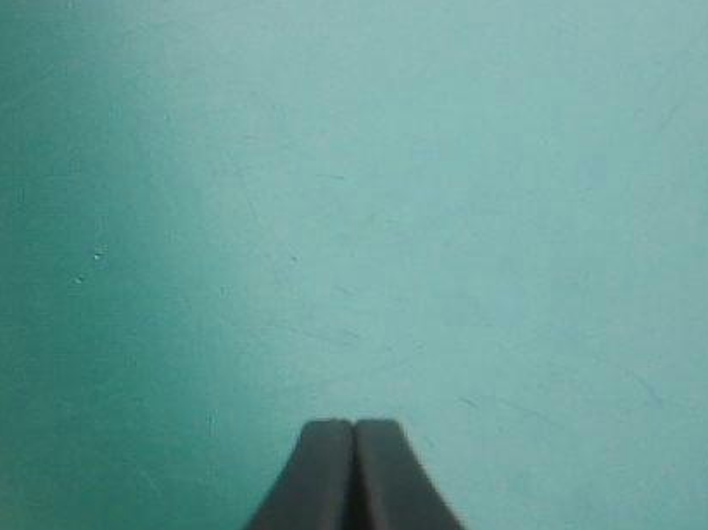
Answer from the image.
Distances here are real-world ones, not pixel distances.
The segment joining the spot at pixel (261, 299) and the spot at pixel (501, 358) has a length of 4.3 inches.
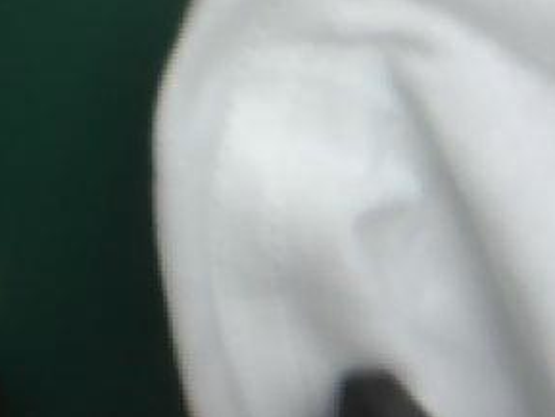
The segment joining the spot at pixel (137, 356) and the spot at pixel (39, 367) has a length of 0.5 inches.
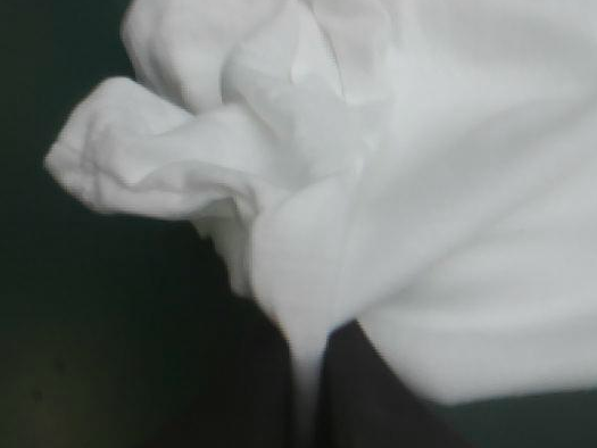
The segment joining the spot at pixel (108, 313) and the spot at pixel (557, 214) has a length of 7.2 inches.
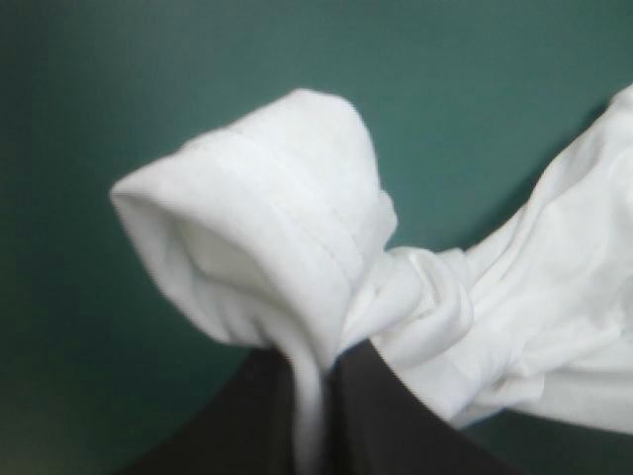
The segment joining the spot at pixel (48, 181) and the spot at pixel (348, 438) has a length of 14.1 inches.
